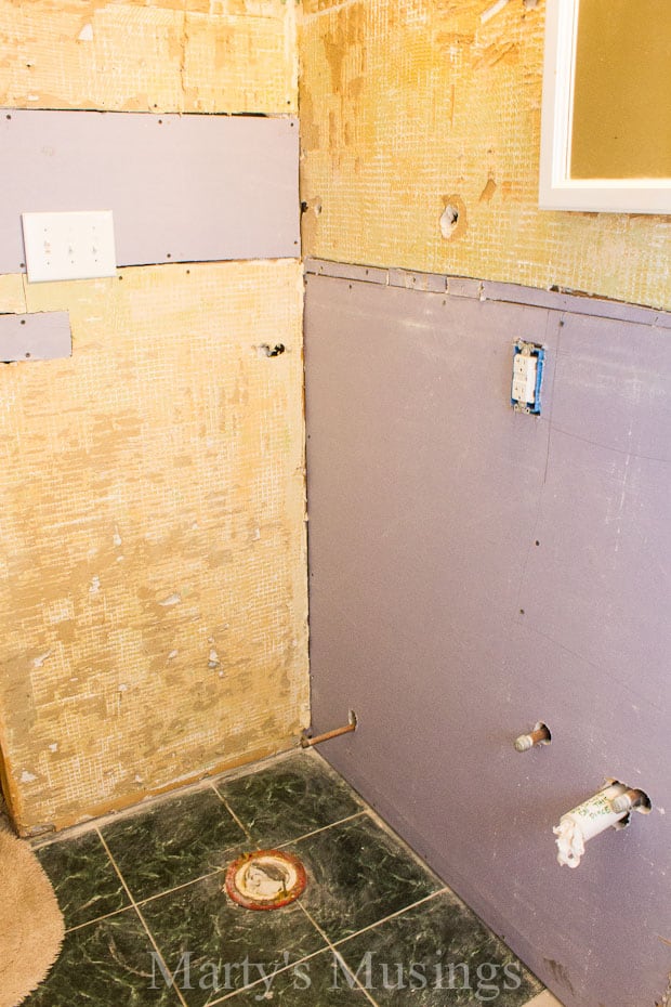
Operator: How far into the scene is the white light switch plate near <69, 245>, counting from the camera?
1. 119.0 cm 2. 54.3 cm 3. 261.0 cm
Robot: 3
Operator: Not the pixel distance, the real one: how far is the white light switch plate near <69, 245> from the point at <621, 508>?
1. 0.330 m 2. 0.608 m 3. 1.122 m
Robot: 3
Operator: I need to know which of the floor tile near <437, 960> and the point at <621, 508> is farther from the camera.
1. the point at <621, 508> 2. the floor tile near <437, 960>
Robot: 2
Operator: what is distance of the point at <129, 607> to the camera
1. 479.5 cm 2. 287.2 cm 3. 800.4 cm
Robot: 2
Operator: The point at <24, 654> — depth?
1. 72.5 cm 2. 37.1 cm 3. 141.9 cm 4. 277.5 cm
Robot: 4
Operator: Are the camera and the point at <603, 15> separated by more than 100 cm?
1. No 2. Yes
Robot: 2
